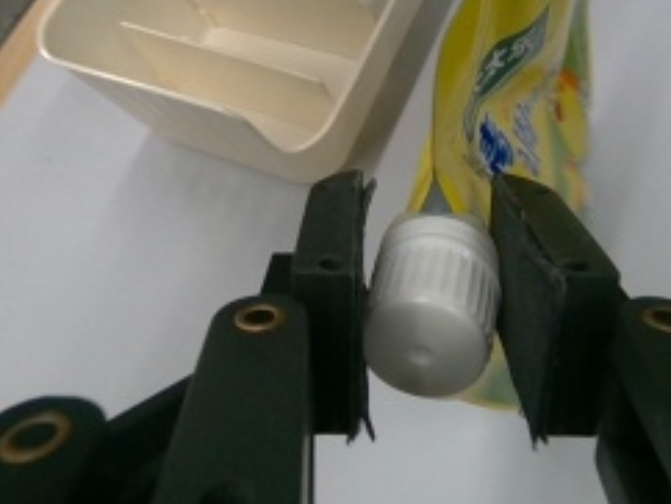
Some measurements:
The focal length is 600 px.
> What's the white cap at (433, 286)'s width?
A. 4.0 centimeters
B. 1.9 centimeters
B
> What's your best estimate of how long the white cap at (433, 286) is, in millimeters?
27 millimeters
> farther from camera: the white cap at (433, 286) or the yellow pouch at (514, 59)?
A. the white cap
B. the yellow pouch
B
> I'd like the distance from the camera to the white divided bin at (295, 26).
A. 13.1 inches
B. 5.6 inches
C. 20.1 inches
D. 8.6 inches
A
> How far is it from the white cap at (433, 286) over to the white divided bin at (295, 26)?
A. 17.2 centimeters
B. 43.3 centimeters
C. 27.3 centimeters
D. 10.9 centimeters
C
